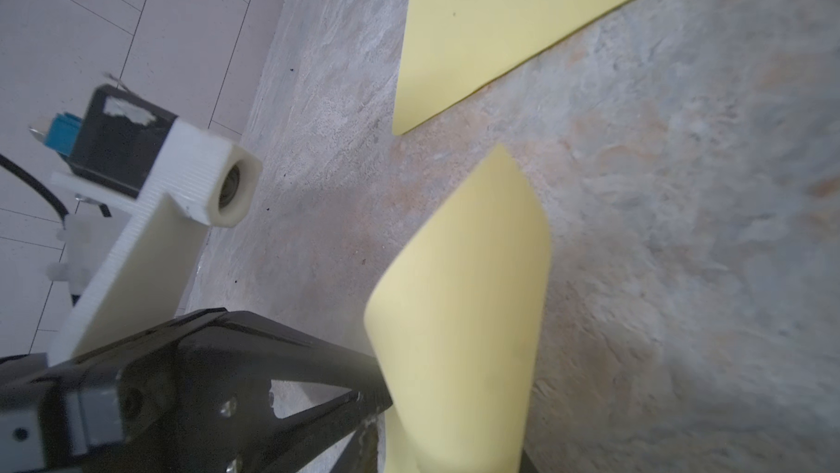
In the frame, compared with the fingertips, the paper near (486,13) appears higher.
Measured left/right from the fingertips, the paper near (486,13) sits 0.024 m right.
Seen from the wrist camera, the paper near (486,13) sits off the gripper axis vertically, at 0.118 m up.
